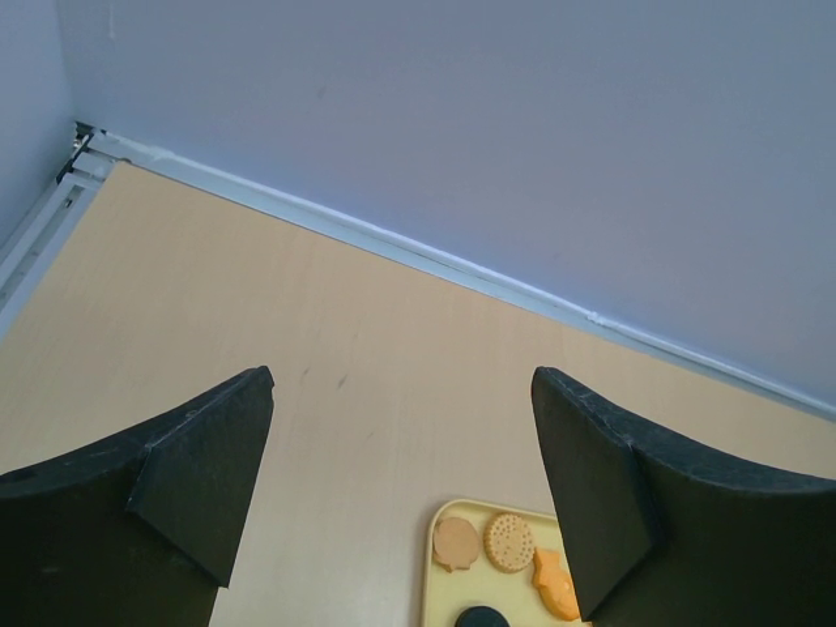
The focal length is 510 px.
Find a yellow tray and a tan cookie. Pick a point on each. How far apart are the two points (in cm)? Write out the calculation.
Yellow tray: pixel (451, 593), depth ≈ 41.1 cm
Tan cookie: pixel (510, 541), depth ≈ 44.5 cm
Gap in the image plane ≈ 6.0 cm
Depth gap = 44.5 - 41.1 = 3.4 cm
Total distance = √(gap in the image plane² + depth gap²) = √(6.0² + 3.4²) = 6.9 cm
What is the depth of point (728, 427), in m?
0.66
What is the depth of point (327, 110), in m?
0.47
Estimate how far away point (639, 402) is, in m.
0.62
